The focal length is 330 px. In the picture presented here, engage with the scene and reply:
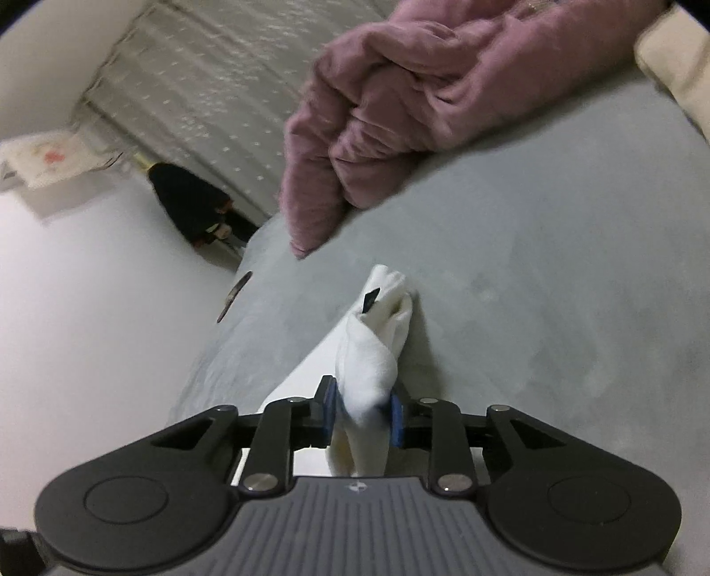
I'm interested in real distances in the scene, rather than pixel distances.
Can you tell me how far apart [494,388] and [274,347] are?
34.5cm

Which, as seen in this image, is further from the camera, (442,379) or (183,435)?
(442,379)

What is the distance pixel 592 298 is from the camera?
0.13 meters

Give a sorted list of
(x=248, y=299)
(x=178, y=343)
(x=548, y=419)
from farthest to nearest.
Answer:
(x=178, y=343)
(x=248, y=299)
(x=548, y=419)

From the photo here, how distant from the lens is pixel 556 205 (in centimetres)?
18.7

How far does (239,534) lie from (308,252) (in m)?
0.61

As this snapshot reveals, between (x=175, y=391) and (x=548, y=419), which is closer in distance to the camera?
(x=548, y=419)

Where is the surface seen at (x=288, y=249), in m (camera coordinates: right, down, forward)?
(-0.176, -0.146, 0.827)

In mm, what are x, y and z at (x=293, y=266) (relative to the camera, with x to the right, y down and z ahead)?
(-126, -79, 647)

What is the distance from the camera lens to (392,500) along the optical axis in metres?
0.05

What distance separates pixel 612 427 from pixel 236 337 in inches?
25.93

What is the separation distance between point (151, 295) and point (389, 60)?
6.220ft

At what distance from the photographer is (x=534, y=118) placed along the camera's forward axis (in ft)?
0.91

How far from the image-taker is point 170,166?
2.11 metres

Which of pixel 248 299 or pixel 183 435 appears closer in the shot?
pixel 183 435

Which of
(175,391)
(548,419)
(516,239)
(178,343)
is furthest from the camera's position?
(178,343)

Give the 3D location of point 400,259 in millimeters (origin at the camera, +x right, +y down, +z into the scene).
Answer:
(42, -45, 312)

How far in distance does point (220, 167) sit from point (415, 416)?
8.794 ft

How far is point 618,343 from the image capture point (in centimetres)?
10.8

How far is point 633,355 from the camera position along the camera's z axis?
0.326 ft

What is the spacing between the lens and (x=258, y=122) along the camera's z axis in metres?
2.15

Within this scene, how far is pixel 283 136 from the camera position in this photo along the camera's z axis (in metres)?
2.22

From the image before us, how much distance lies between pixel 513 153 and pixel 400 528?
1.068ft
